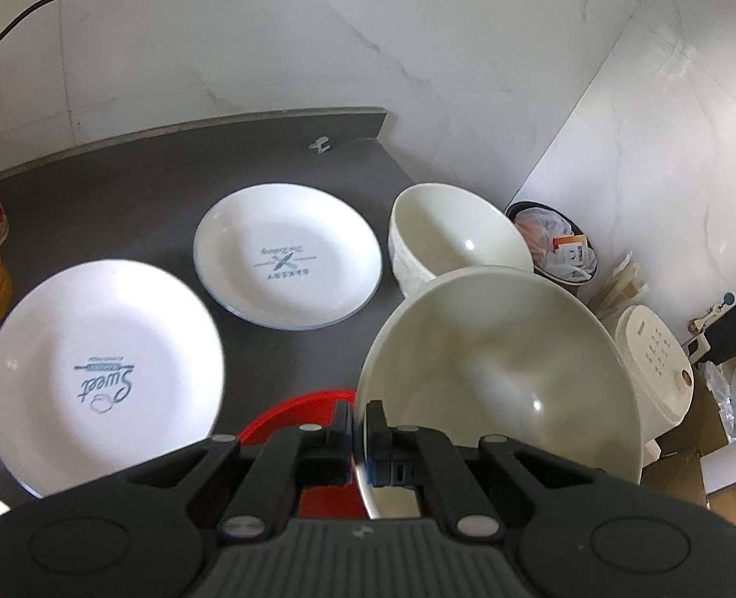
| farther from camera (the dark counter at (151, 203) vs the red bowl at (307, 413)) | the dark counter |
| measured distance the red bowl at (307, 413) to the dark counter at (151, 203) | 12 inches |
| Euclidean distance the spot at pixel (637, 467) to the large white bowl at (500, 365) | 4 inches |
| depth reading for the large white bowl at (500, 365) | 8 inches |
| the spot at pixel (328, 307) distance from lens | 14 inches |
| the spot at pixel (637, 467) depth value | 6 inches |
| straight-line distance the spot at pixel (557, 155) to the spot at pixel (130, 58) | 36 inches |
